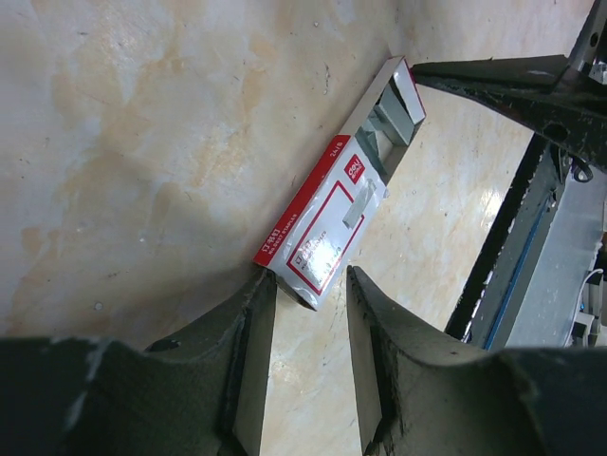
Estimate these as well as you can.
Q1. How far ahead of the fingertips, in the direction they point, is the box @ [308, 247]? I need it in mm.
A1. ~9 millimeters

